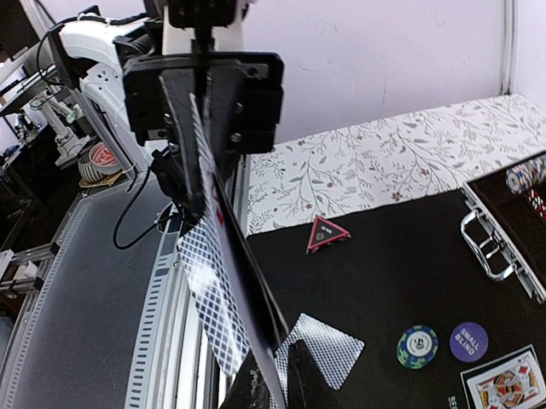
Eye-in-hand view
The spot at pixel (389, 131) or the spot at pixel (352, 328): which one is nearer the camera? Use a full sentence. Comparing the spot at pixel (389, 131) with the spot at pixel (352, 328), the nearer to the camera is the spot at pixel (352, 328).
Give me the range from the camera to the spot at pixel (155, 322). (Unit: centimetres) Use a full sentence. Measured from the camera, the spot at pixel (155, 322) is 38.8 centimetres away.
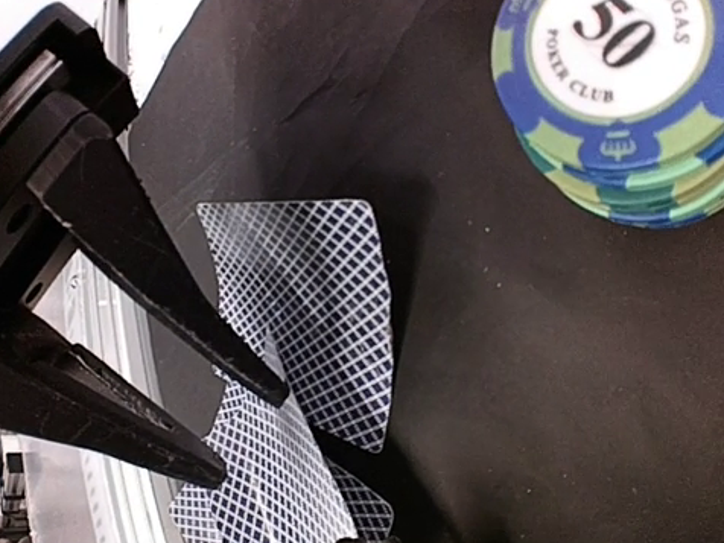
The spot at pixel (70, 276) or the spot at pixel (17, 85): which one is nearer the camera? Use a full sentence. Comparing the spot at pixel (70, 276) with the spot at pixel (17, 85), the nearer to the camera is the spot at pixel (17, 85).
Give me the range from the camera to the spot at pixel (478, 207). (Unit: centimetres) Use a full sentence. Measured from the camera, the spot at pixel (478, 207) is 10.7 centimetres away.
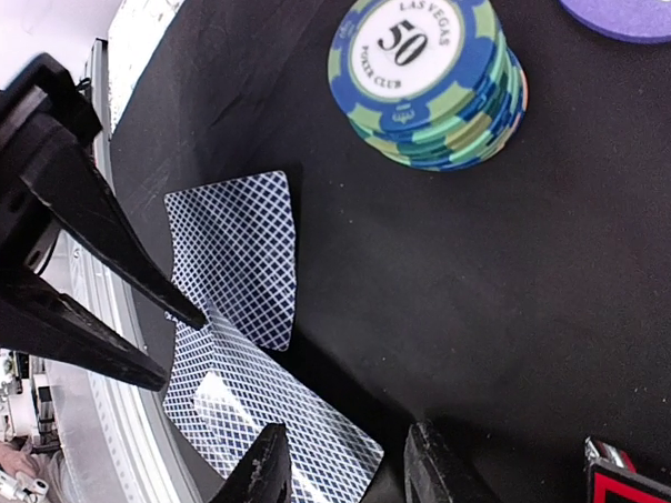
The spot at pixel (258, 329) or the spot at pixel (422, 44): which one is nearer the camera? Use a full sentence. Comparing the spot at pixel (258, 329) with the spot at pixel (422, 44), the nearer to the camera is the spot at pixel (422, 44).
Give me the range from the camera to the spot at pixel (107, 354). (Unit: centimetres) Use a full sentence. Measured from the camera, the spot at pixel (107, 354) is 10.5 centimetres away.
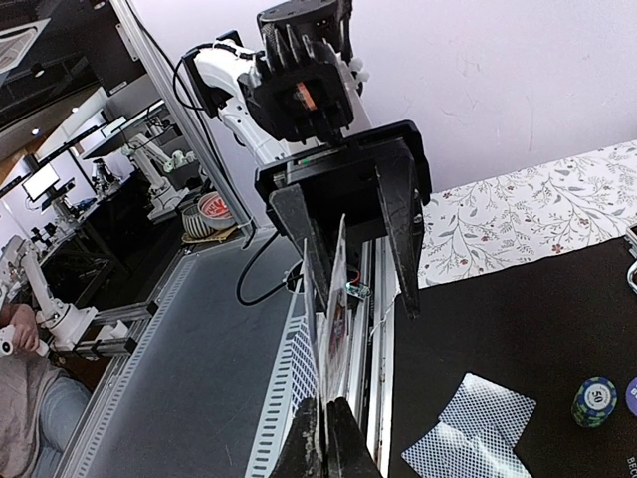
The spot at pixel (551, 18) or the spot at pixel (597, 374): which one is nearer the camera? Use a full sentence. Comparing the spot at pixel (551, 18) with the spot at pixel (597, 374), the nearer to the camera is the spot at pixel (597, 374).
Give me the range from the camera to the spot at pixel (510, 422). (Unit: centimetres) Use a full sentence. Measured from the camera, the spot at pixel (510, 422) is 26.1 centimetres away.
